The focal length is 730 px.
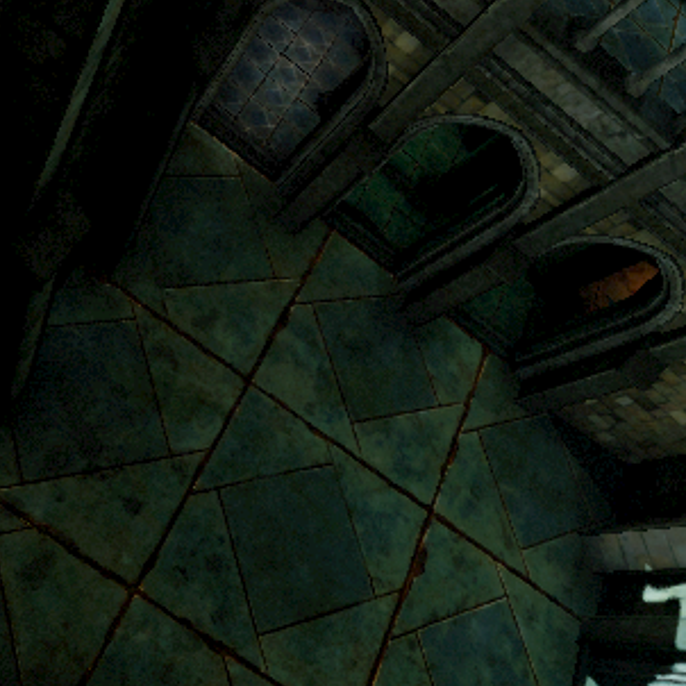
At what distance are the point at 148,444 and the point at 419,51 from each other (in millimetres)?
7405

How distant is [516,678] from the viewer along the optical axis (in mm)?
14119

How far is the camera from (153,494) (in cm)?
1134

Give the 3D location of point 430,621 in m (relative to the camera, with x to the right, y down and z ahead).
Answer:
(1.38, 4.86, 13.48)

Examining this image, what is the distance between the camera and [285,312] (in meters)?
13.8

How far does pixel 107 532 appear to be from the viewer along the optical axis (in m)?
10.8

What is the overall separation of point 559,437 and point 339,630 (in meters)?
6.85

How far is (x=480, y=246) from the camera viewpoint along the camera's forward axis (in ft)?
45.5

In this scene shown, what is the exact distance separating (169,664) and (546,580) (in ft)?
25.7

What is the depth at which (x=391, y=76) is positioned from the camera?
38.1 feet

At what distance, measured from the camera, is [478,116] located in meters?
11.7

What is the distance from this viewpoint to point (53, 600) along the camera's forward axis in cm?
1004

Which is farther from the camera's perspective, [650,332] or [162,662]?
[650,332]

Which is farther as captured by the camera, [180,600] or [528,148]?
[528,148]

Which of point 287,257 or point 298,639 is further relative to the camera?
point 287,257

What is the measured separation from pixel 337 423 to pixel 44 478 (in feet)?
17.8

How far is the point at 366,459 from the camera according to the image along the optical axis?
13.8 meters

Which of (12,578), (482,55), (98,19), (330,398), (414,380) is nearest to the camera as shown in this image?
(98,19)

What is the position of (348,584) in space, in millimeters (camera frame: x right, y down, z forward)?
(-30, 4101, 12796)

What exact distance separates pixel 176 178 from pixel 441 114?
16.3ft

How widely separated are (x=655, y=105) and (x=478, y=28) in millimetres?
2749

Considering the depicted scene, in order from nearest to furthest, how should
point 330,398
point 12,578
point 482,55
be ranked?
point 12,578 → point 482,55 → point 330,398

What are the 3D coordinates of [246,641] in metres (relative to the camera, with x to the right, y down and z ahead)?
(-1.60, 4.66, 11.49)
